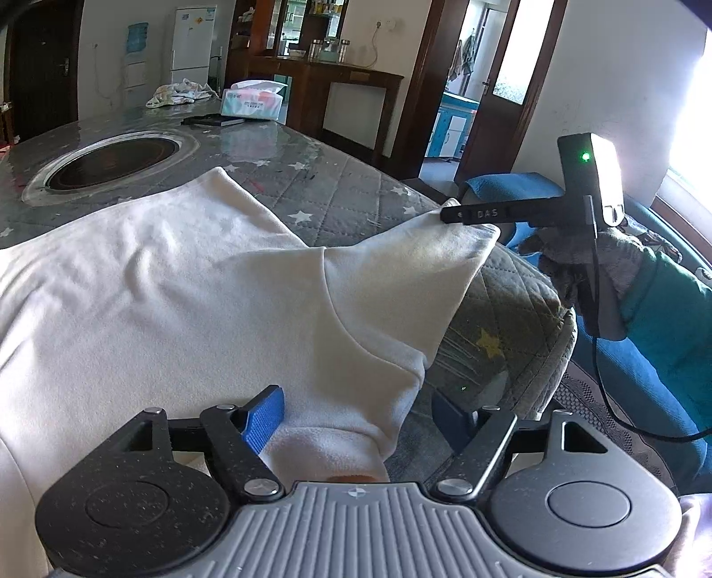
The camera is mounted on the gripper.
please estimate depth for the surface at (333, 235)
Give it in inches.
11.4 inches
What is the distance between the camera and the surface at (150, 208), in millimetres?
262 millimetres
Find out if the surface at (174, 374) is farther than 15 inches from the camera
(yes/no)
no
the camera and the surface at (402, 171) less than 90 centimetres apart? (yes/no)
no
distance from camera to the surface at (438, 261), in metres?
0.266 metres
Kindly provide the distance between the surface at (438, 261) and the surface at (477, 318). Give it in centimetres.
5.7 centimetres
